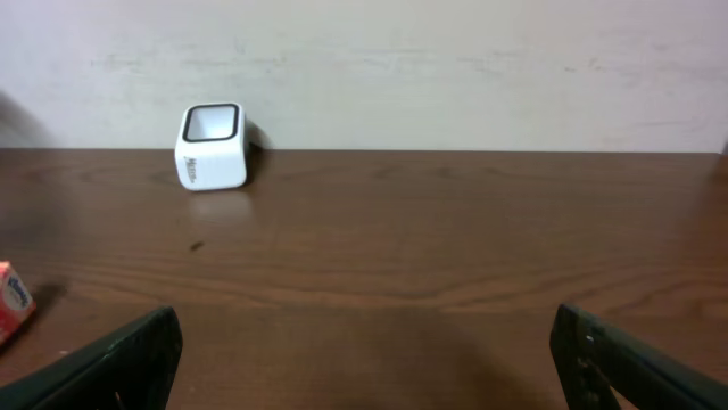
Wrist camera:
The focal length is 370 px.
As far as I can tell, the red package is 30.4 cm from the camera.
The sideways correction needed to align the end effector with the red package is 28.3 cm to the left.
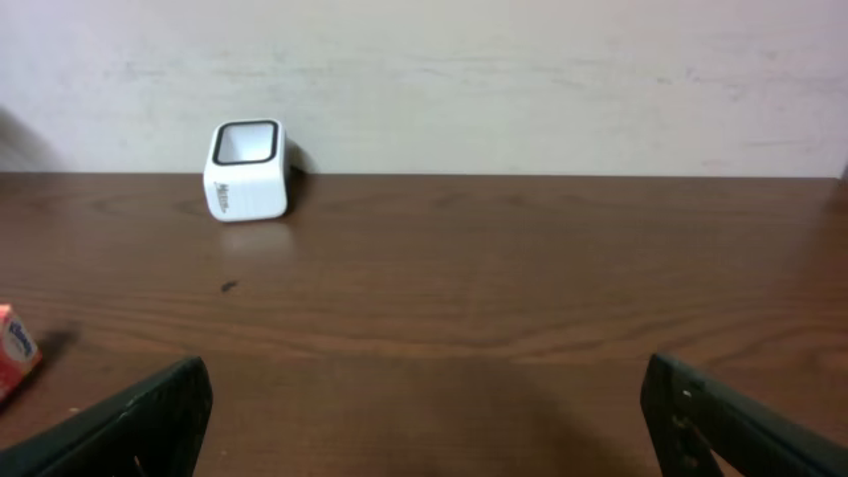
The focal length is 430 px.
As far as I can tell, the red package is 30.5 cm from the camera.
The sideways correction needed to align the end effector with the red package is 28.4 cm to the left.
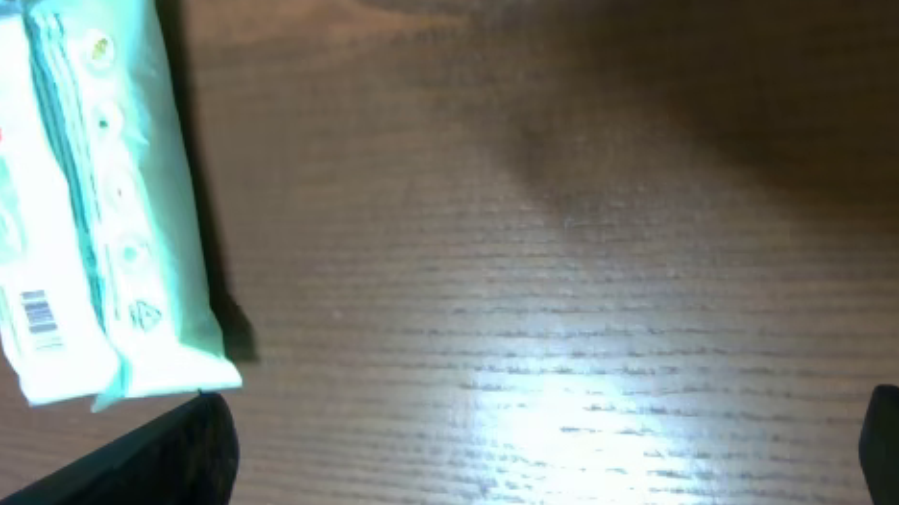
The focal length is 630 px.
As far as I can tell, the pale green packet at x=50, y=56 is 17.2 cm from the camera.
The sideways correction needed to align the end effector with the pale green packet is 13.6 cm to the left.
